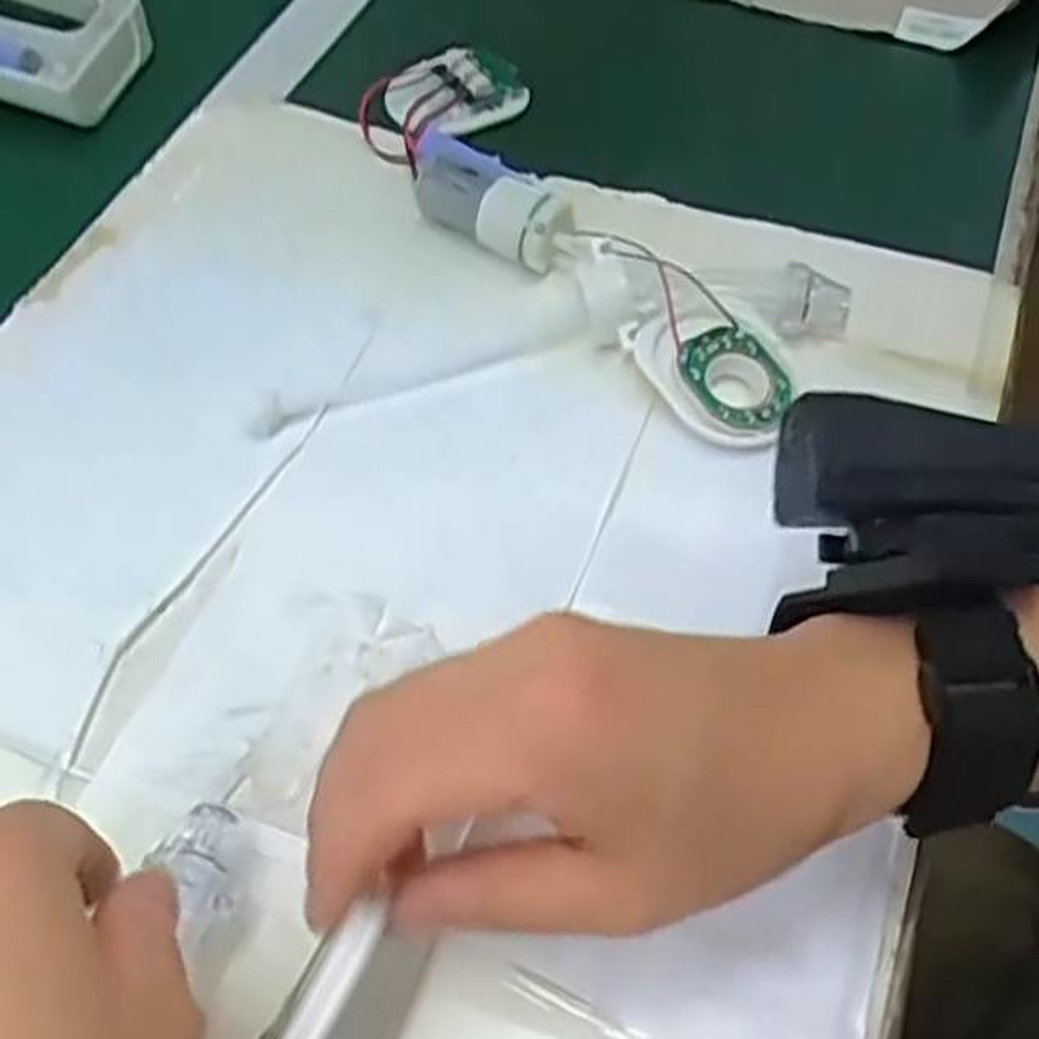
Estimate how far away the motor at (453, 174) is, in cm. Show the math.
Endpoints: (445, 48), (544, 274)
Physical size ~ 9.7 cm
Size in the image = sqrt((544 - 445)**2 + (274 - 48)**2) = 247 px
Focal length ~ 1110 px
Depth = focal length * physical size / size in the image = 1110 * 9.7 / 247 = 43.6 cm
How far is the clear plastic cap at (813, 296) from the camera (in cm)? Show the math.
Endpoints: (800, 262), (800, 339)
Physical size ~ 2.7 cm
Size in the image = 339 - 262 = 77 px
Depth = focal length * physical size / size in the image = 1110 * 2.7 / 77 = 38.9 cm
